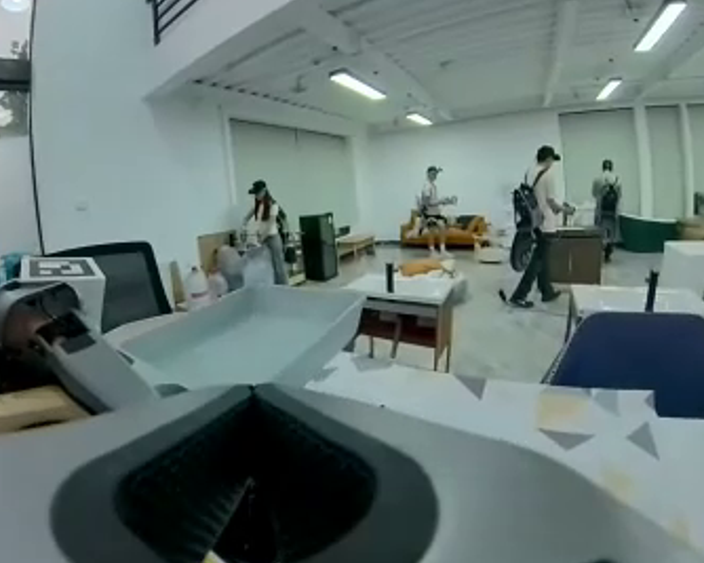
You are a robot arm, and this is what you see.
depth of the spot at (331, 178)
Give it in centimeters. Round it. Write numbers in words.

five hundred sixty-four centimetres

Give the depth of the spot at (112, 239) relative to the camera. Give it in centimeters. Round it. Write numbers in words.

two hundred fifty-one centimetres

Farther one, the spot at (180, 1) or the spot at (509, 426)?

the spot at (180, 1)

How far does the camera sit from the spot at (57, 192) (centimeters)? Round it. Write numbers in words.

one hundred ninety-eight centimetres

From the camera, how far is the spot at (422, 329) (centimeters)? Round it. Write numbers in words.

two hundred one centimetres

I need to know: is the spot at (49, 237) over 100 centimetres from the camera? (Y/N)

Y

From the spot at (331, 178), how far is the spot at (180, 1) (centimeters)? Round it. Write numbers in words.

three hundred eighty-eight centimetres

